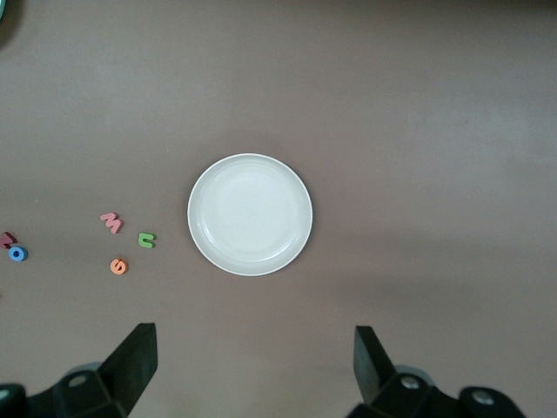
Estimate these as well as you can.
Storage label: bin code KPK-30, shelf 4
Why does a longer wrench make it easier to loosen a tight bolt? A longer handle gives more leverage, so the same push produces more turning force.
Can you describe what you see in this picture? I see a round white plate on a plain grey-brown surface, with several small colourful letter-shaped pieces to its left and two black gripper parts at the bottom edge.
Depth reading at point [296, 382] (cm)? Just the number. 61.6
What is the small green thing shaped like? The letter E
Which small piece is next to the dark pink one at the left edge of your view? The blue ring-shaped piece is next to the dark pink one.
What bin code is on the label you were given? KPK-30
